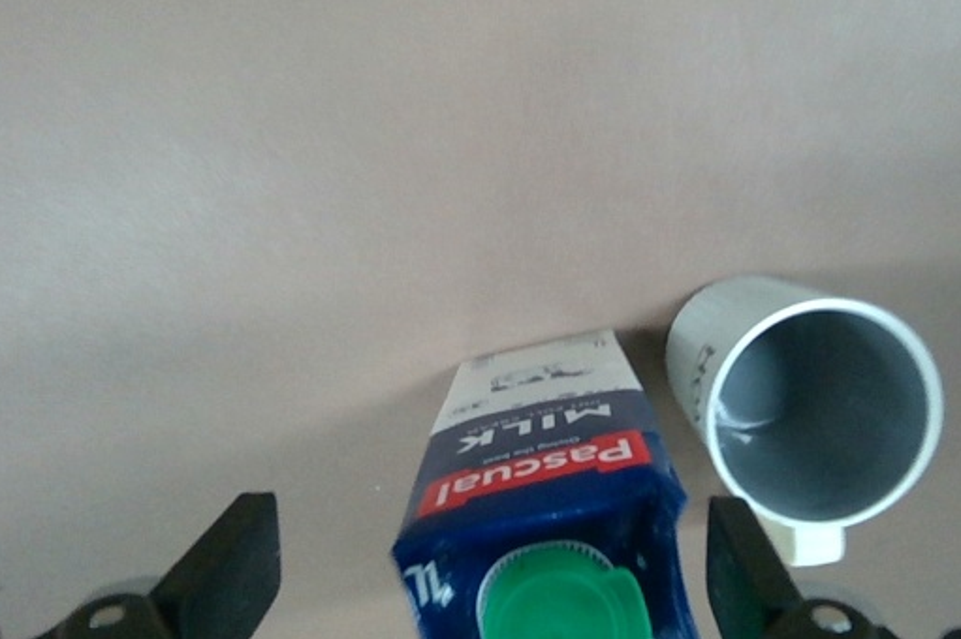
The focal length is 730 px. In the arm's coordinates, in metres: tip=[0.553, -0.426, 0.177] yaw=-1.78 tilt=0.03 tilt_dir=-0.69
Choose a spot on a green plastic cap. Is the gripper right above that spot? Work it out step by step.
Green plastic cap: pixel (563, 617)
Spot straight below the gripper: (492, 539)
Offset right in the picture ≈ 0.015 m
Offset up in the picture ≈ -0.009 m
Picture right, in the arm's axes = (cos(yaw), sin(yaw)) = (cos(-1.78), sin(-1.78)) = (-0.208, -0.978)
Picture up, in the arm's axes = (-sin(yaw), cos(yaw)) = (0.978, -0.208)
Move = offset right * picture right + offset up * picture up = 0.015 * (-0.208, -0.978) + (-0.009) * (0.978, -0.208) = (-0.012, -0.013) m
Target = tip + move = (0.553, -0.426) + (-0.012, -0.013) = (0.541, -0.439) m
Length of the move = sqrt((-0.012)^2 + (-0.013)^2) = 0.018 m
Lined up (within 0.02 m)? 0.018 < 0.02, so yes
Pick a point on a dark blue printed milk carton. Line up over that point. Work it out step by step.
Dark blue printed milk carton: pixel (535, 551)
Spot straight below the gripper: (492, 539)
Offset right in the picture ≈ 0.010 m
Offset up in the picture ≈ 0.001 m
Picture right, in the arm's axes = (cos(yaw), sin(yaw)) = (cos(-1.78), sin(-1.78)) = (-0.208, -0.978)
Picture up, in the arm's axes = (-sin(yaw), cos(yaw)) = (0.978, -0.208)
Move = offset right * picture right + offset up * picture up = 0.010 * (-0.208, -0.978) + 0.001 * (0.978, -0.208) = (-0.001, -0.010) m
Target = tip + move = (0.553, -0.426) + (-0.001, -0.010) = (0.552, -0.436) m
Length of the move = sqrt((-0.001)^2 + (-0.010)^2) = 0.010 m
Lined up before the move (within 0.02 m)? 0.010 < 0.02, so yes
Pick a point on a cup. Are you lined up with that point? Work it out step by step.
Cup: pixel (805, 388)
Spot straight below the gripper: (492, 539)
Offset right in the picture ≈ 0.138 m
Offset up in the picture ≈ -0.010 m (as if seen from straight overhead; perspective puts the point's pixel above the landing spot)
Picture right, in the arm's axes = (cos(yaw), sin(yaw)) = (cos(-1.78), sin(-1.78)) = (-0.208, -0.978)
Picture up, in the arm's axes = (-sin(yaw), cos(yaw)) = (0.978, -0.208)
Move = offset right * picture right + offset up * picture up = 0.138 * (-0.208, -0.978) + (-0.010) * (0.978, -0.208) = (-0.038, -0.133) m
Target = tip + move = (0.553, -0.426) + (-0.038, -0.133) = (0.515, -0.559) m
Length of the move = sqrt((-0.038)^2 + (-0.133)^2) = 0.138 m
Lined up (within 0.02 m)? 0.138 >= 0.02, so no
